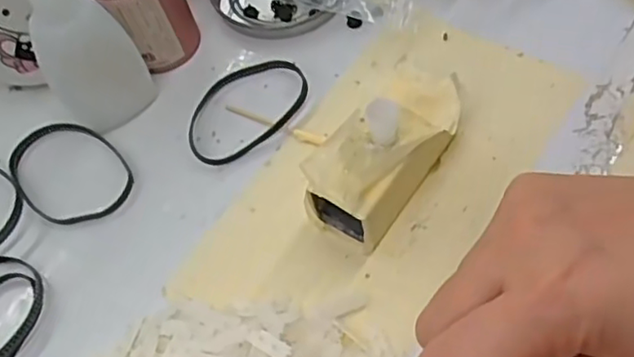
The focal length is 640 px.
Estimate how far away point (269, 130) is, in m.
0.326
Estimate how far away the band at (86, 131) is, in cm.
31.5
